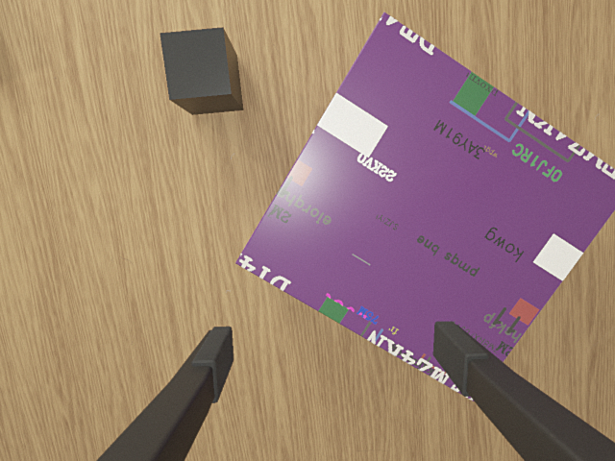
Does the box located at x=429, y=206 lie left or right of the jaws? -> right
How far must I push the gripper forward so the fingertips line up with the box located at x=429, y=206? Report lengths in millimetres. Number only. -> 88
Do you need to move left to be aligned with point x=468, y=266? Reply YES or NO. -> NO.
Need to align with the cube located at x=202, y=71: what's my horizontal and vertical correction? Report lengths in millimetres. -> 76 to the left / 128 up
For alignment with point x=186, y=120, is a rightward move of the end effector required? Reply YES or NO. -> NO.
